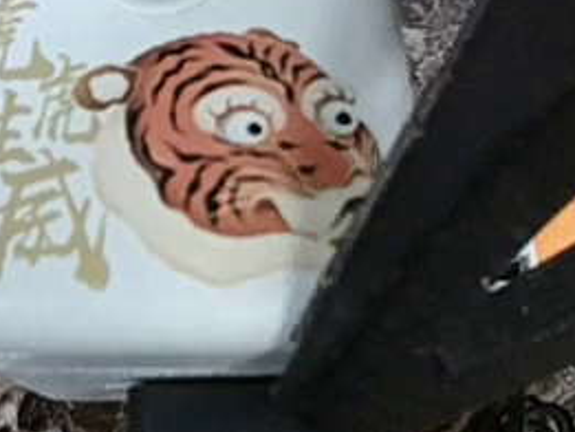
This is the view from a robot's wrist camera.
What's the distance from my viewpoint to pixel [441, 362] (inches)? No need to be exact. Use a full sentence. The range from the camera to pixel [441, 362] is 3 inches.
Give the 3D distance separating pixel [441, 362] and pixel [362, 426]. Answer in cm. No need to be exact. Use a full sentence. The direct distance between pixel [441, 362] and pixel [362, 426] works out to 1 centimeter.
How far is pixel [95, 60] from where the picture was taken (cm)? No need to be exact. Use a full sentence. Looking through the camera, pixel [95, 60] is about 8 centimeters away.
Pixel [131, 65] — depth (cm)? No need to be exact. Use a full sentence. The depth of pixel [131, 65] is 8 centimeters.
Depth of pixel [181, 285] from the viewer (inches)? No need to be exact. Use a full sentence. The distance between the lens and pixel [181, 285] is 3 inches.
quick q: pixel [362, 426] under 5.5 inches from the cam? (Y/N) Y
